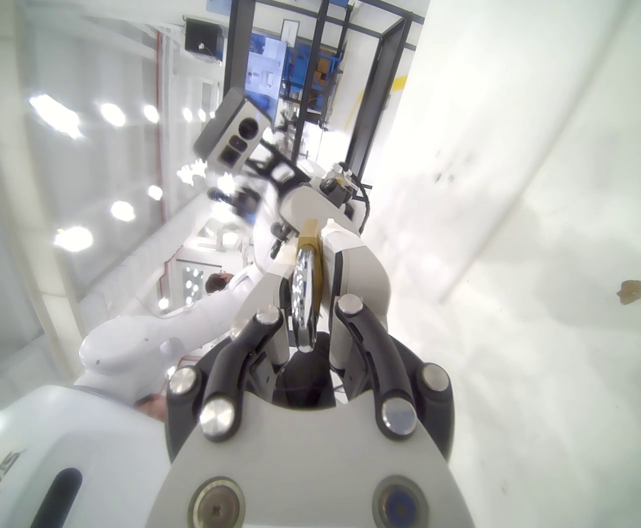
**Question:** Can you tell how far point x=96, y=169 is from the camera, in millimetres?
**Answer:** 3558 millimetres

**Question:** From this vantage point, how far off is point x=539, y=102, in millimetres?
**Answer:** 175 millimetres

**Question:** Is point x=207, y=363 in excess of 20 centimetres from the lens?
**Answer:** No

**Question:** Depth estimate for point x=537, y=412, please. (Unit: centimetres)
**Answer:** 14.9 centimetres

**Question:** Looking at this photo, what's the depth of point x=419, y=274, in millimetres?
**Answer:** 304 millimetres

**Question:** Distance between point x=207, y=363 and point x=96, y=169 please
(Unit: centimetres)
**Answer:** 505.7 centimetres

